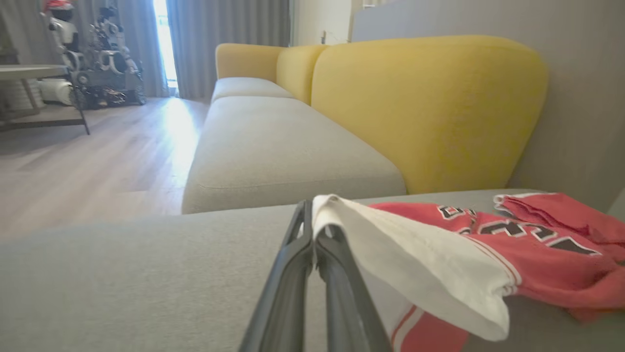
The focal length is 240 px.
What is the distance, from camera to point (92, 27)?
233.7 centimetres

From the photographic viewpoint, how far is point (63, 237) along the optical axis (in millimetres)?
293

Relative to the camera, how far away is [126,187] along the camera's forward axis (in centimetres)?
109.3

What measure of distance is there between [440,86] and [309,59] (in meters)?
1.153

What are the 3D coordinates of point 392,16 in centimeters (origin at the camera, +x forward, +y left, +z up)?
(120.4, -41.2, 87.8)

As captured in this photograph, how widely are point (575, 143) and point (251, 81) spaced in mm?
2056

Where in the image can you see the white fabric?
[390,244]

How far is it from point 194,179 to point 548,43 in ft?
3.129

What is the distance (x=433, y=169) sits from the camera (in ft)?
2.041

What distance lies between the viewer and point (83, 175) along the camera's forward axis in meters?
1.151

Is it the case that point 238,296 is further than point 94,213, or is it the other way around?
point 94,213

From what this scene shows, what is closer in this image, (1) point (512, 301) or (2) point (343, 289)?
(2) point (343, 289)

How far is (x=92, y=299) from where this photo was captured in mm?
212

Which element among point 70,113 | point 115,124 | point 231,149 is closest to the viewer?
point 231,149

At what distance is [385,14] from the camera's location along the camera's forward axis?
1267 mm

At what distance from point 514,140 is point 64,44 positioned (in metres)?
3.771

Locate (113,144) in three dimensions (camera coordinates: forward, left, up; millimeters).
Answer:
(1535, 1311, 279)

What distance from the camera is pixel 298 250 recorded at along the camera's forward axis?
0.248ft
